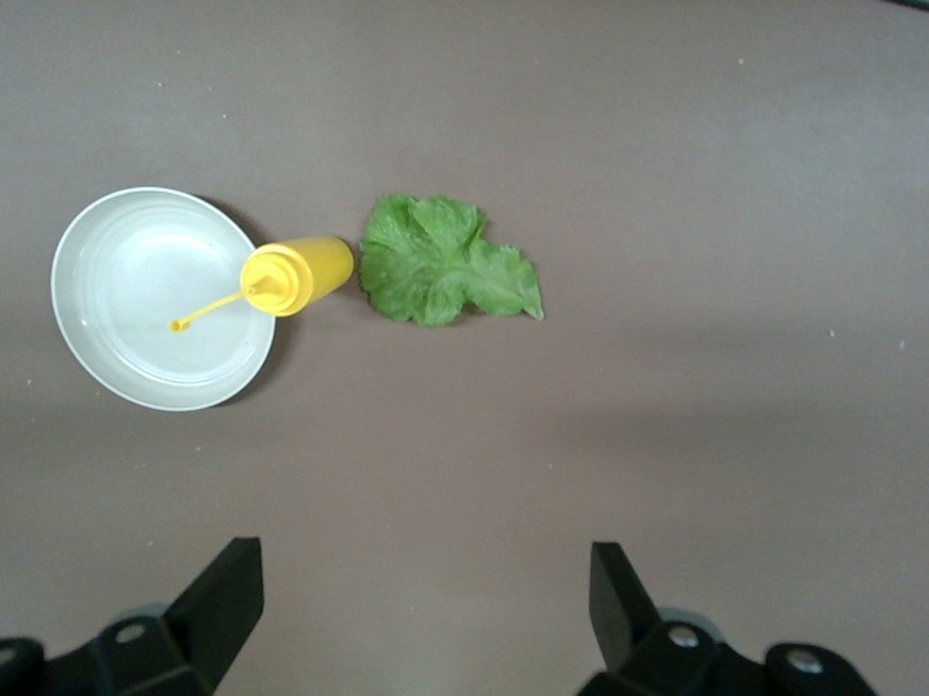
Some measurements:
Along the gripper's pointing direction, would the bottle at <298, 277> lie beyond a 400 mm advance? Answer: no
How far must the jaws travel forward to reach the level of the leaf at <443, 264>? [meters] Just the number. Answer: 0.340
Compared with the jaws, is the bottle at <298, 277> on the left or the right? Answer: left
